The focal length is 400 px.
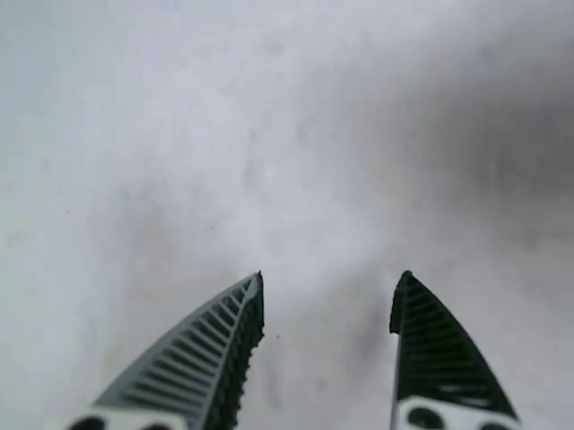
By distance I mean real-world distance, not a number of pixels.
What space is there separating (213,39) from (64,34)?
100 millimetres

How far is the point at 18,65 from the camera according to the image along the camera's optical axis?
0.238m

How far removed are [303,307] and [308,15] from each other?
0.123 metres

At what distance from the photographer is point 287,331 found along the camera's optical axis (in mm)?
153

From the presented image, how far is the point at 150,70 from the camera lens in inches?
7.94

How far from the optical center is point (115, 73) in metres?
0.210

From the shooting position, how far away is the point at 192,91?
19.0cm

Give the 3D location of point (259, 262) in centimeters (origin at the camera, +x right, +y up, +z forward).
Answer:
(-1.1, -1.9, 16.4)

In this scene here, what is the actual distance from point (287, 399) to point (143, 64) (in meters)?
0.170

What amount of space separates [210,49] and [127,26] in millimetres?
56

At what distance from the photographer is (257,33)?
7.15 inches

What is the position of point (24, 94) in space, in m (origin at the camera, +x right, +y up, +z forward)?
(-0.149, 0.070, 0.231)

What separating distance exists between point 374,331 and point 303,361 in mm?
28

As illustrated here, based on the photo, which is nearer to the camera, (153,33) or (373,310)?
(373,310)

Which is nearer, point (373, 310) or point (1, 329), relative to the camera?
point (373, 310)

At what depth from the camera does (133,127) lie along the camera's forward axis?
0.199 meters

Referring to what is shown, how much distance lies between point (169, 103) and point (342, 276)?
116mm

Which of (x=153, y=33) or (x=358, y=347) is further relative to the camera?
(x=153, y=33)

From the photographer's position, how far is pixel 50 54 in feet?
0.754

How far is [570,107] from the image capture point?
0.134m

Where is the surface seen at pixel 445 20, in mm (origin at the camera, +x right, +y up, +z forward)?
(60, 74, 153)
